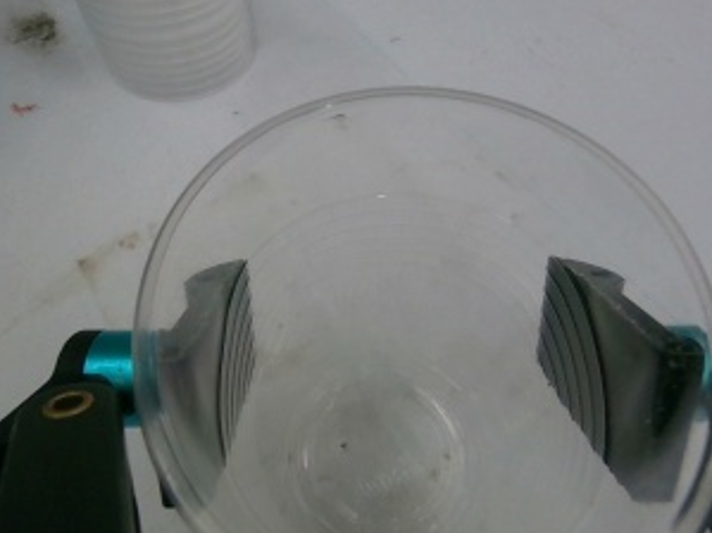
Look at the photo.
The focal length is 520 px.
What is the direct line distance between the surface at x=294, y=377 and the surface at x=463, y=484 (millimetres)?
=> About 59 mm.
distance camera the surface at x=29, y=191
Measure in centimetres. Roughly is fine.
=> About 20 cm.
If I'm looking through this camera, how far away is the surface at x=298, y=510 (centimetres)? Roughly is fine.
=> About 13 cm.
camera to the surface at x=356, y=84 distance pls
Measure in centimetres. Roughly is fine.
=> About 23 cm.
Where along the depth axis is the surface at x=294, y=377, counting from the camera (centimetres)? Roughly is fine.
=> About 16 cm.
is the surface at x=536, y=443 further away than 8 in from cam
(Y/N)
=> N.
